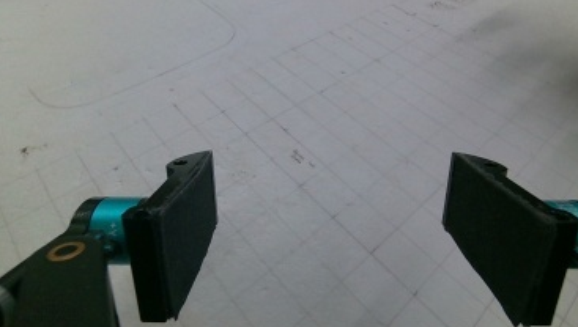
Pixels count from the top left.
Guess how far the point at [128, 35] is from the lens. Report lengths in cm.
It's 25.6 cm away.

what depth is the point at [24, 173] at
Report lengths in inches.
6.9 in.

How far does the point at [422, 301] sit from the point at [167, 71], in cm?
Looks like 20.3 cm.

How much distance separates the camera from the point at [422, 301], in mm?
I'd estimate 144 mm.

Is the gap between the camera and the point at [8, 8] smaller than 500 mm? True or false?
True.

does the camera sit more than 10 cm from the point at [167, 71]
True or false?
True.

